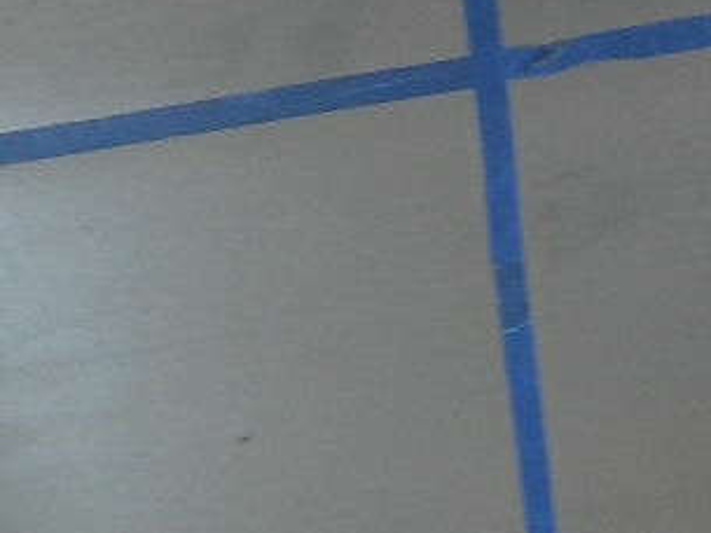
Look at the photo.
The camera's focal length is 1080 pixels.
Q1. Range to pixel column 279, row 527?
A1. 37.2 centimeters

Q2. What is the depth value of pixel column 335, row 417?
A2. 36.0 centimeters

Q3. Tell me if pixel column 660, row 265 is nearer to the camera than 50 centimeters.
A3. yep

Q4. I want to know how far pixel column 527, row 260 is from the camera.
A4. 34.8 centimeters

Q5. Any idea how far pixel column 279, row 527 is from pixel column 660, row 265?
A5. 15.1 centimeters

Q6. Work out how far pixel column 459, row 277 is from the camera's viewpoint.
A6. 34.8 centimeters

